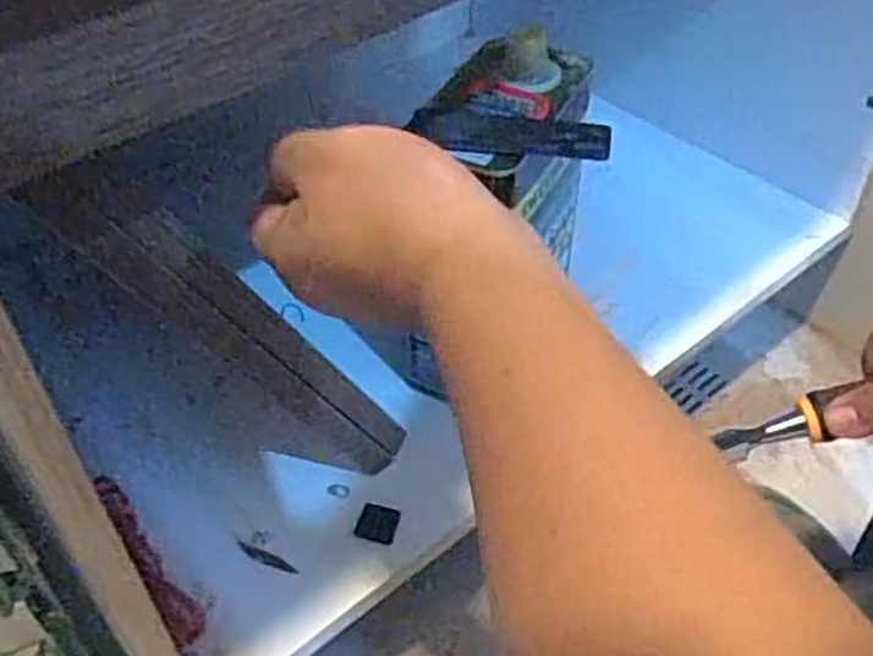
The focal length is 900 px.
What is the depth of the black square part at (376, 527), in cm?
68.7
